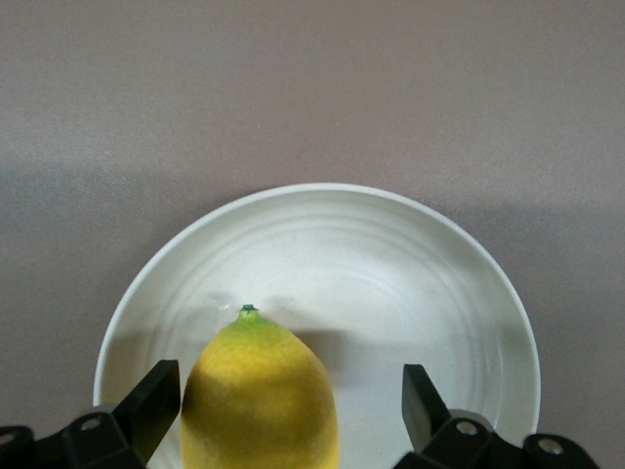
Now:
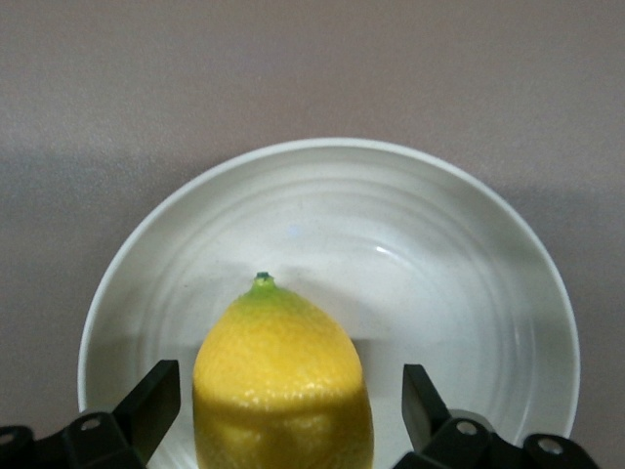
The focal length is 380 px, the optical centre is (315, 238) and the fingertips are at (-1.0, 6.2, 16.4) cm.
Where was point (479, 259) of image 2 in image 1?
[452, 286]
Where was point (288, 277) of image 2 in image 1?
[275, 306]
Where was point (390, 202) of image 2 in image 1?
[374, 236]
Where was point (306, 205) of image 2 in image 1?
[299, 238]
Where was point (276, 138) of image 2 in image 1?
[274, 178]
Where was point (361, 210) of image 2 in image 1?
[349, 242]
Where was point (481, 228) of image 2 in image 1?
[454, 259]
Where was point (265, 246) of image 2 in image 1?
[262, 274]
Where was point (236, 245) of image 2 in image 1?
[237, 273]
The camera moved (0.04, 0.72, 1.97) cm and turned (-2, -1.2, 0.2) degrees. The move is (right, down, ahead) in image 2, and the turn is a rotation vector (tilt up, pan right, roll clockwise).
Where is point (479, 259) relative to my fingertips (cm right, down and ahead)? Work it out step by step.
Same point in image 1: (452, 286)
Lens distortion: small
With the camera's turn undone = (452, 286) rotated by (2, 1.2, -0.2) degrees = (461, 272)
Shift in x = 461 - 479 = -18 px
Pixels from centre = 461 - 315 = 146 px
Depth = (focal length · move right - pixels from centre · move ahead) / shift = (380 · 0.04 - 146 · 1.97) / (-18) = (15.2 - 287.62) / (-18) = -272.42 / (-18) = 15.1 cm
Right of the camera = (x - centre x) · depth / focal length = (479 - 315) · 15.1 / 380 = 6.5 cm
Down from the camera = (y - centre y) · depth / focal length = (259 - 238) · 15.1 / 380 = 0.8 cm
Offset = (right, down, depth) - fingertips = (6.5, 0.8, 15.1) - (-1.0, 6.2, 16.4) = (7.5, -5.4, -1.3) cm
Between the fingers? no
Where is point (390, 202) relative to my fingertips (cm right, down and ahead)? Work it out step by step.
Same point in image 1: (374, 236)
Lens distortion: small
With the camera's turn undone = (374, 236) rotated by (2, 1.2, -0.2) degrees = (382, 222)
Shift in y = 222 - 202 = 20 px
Pixels from centre = 222 - 238 = -16 px
Depth = (focal length · move down - pixels from centre · move ahead) / shift = (380 · 0.72 - (-16) · 1.97) / 20 = (273.6 - (-31.52)) / 20 = 305.12 / 20 = 15.3 cm
Right of the camera = (x - centre x) · depth / focal length = (390 - 315) · 15.3 / 380 = 3.0 cm
Down from the camera = (y - centre y) · depth / focal length = (202 - 238) · 15.3 / 380 = -1.4 cm
Offset = (right, down, depth) - fingertips = (3.0, -1.4, 15.3) - (-1.0, 6.2, 16.4) = (4.0, -7.6, -1.1) cm
Between the fingers? no
